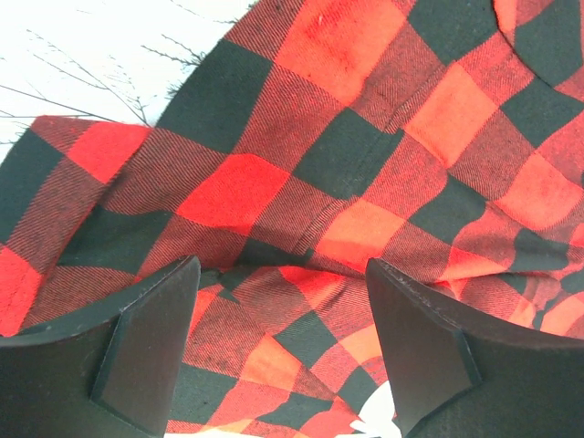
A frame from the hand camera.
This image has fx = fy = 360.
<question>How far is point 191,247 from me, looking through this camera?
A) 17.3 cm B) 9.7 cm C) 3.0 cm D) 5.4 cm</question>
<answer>A) 17.3 cm</answer>
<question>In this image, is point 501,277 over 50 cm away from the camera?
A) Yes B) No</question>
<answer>B) No</answer>
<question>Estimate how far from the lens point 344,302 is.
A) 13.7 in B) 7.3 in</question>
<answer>B) 7.3 in</answer>
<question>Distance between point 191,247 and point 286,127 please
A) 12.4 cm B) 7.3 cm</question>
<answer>B) 7.3 cm</answer>
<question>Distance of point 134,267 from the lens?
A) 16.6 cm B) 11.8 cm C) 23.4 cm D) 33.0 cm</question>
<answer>A) 16.6 cm</answer>
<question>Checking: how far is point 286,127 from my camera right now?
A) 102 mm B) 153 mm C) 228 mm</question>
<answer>B) 153 mm</answer>
